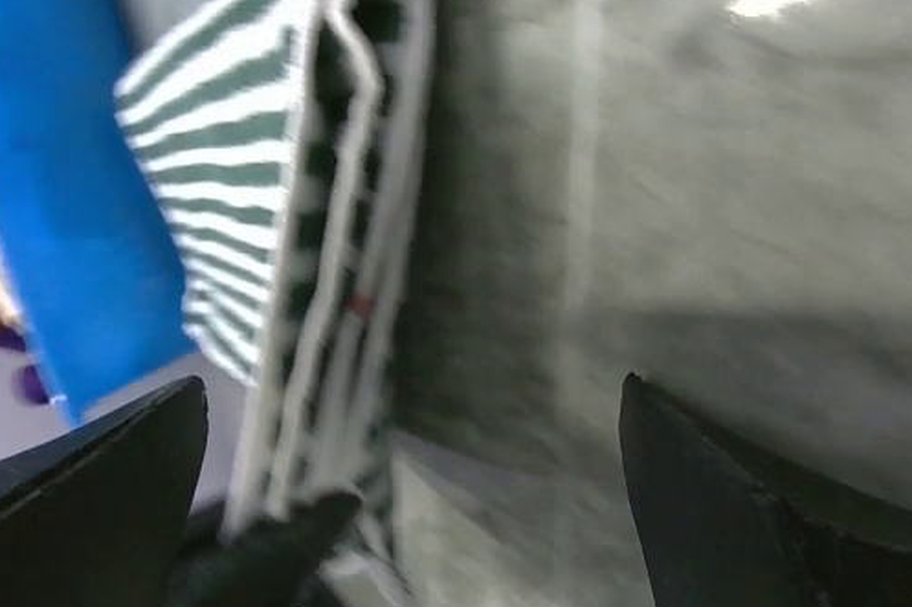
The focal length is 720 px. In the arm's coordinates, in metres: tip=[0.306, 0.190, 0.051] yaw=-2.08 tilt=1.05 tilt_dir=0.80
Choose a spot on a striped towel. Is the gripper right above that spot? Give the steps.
Striped towel: pixel (334, 54)
Spot straight below the gripper: (561, 334)
Error right in the picture ~ -0.043 m
Error up in the picture ~ 0.057 m
Picture right, in the arm's axes = (cos(yaw), sin(yaw)) = (cos(-2.08), sin(-2.08)) = (-0.487, -0.873)
Picture up, in the arm's axes = (-sin(yaw), cos(yaw)) = (0.873, -0.487)
Move = error right * picture right + error up * picture up = -0.043 * (-0.487, -0.873) + 0.057 * (0.873, -0.487) = (0.071, 0.010) m
Goal = tip + move = (0.306, 0.190) + (0.071, 0.010) = (0.377, 0.200) m
Length of the move = sqrt(0.071**2 + 0.010**2) = 0.072 m
Lined up (within 0.02 m)? 0.072 >= 0.02, so no
